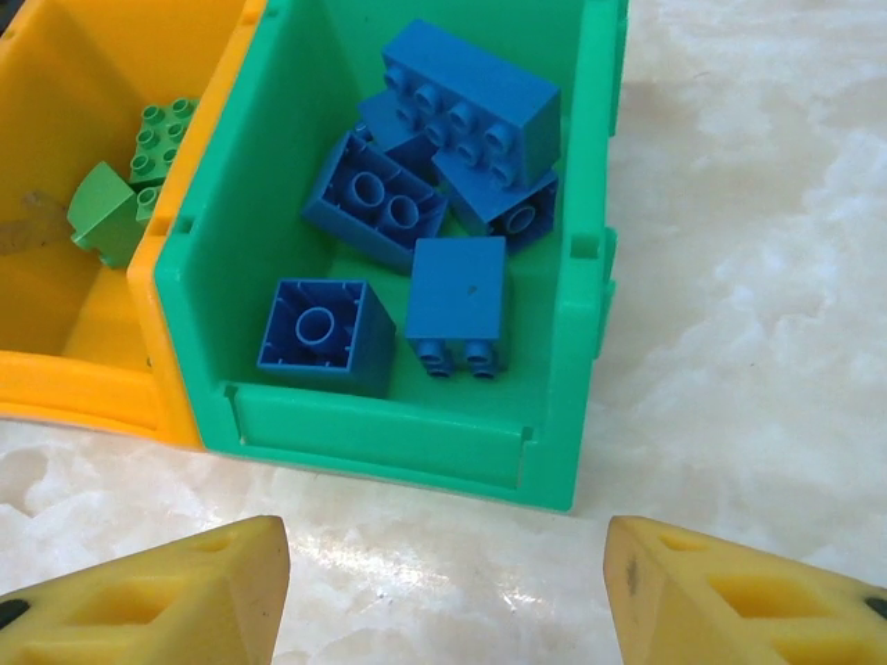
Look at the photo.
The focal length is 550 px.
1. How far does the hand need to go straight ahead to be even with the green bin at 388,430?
The green bin at 388,430 is 62 millimeters ahead.
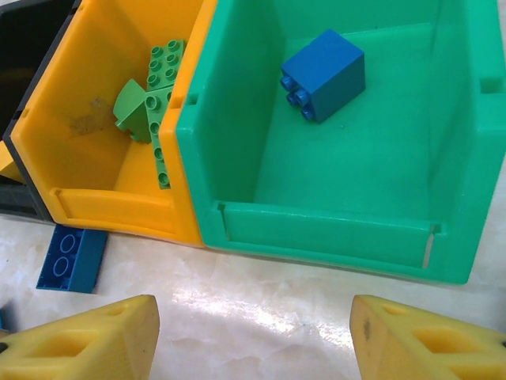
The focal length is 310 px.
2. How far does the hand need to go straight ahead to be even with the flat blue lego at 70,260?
The flat blue lego at 70,260 is 106 millimeters ahead.
